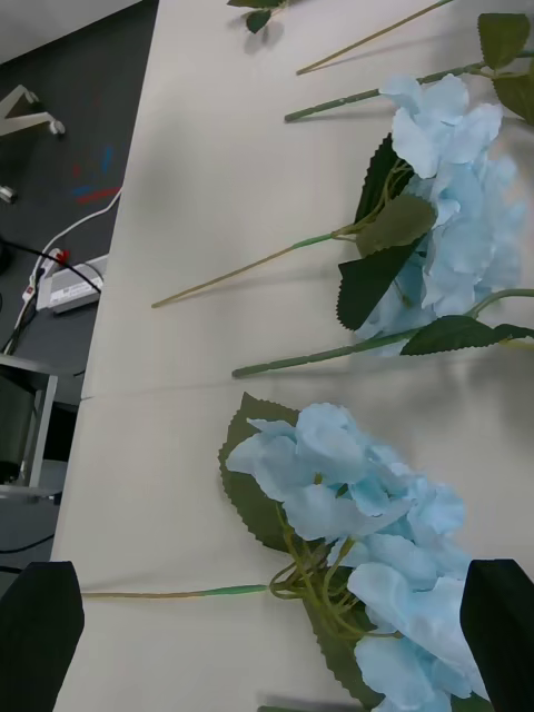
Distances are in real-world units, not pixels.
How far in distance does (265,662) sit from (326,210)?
326 millimetres

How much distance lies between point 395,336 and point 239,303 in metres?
0.135

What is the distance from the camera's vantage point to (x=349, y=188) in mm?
364

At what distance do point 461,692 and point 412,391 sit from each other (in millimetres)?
158

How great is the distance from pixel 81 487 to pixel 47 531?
1.123 metres

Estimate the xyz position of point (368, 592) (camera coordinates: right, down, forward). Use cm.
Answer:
(4.6, 10.2, 18.8)

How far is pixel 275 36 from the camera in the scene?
1.566 feet

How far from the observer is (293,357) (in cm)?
32.4

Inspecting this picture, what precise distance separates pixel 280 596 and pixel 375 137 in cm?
35.9

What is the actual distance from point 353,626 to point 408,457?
0.105 meters

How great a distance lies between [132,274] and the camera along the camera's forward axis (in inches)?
16.56

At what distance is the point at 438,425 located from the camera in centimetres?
27.1

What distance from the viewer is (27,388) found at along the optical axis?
2.021 feet

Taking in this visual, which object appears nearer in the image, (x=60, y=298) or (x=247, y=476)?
(x=247, y=476)

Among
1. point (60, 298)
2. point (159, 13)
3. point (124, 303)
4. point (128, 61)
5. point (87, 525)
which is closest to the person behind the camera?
point (87, 525)

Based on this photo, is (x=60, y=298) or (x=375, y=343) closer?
(x=375, y=343)

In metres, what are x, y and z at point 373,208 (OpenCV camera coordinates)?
(0.079, -0.105, 0.308)

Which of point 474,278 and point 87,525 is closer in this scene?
point 474,278

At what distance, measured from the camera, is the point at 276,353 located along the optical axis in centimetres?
33.2

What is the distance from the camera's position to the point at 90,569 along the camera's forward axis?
1.058 feet

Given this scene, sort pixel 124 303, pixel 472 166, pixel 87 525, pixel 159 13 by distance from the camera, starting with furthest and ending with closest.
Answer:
pixel 159 13, pixel 124 303, pixel 87 525, pixel 472 166

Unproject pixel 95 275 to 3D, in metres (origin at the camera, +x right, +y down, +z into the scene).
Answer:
(-0.573, -0.284, 1.503)

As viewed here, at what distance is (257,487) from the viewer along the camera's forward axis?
288mm
